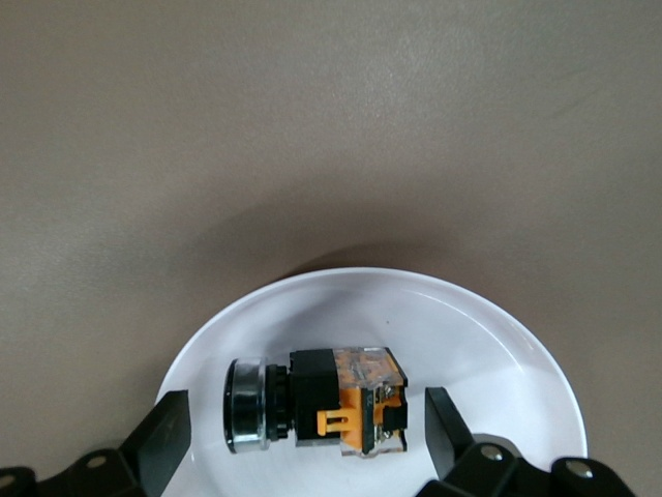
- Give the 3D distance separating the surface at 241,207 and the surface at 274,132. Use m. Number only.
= 0.034
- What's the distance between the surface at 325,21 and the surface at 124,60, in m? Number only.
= 0.081
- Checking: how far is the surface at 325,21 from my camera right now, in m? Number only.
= 0.150
